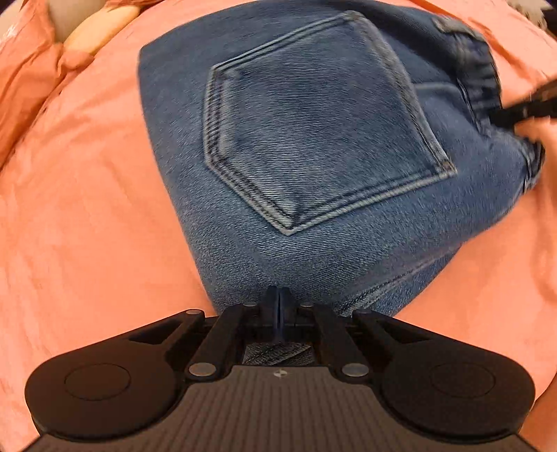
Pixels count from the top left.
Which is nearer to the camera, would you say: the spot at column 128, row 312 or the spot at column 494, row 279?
The spot at column 494, row 279.
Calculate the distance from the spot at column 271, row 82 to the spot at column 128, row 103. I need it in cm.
Approximately 24.5 centimeters.
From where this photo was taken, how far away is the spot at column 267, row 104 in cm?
Approximately 13.1 centimeters.
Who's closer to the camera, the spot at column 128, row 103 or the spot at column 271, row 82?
The spot at column 271, row 82.
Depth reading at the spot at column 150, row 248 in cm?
Approximately 19.5 centimeters.
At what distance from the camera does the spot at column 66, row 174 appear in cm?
Approximately 25.3 centimeters.
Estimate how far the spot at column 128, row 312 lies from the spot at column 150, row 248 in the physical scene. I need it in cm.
Approximately 6.0 centimeters.
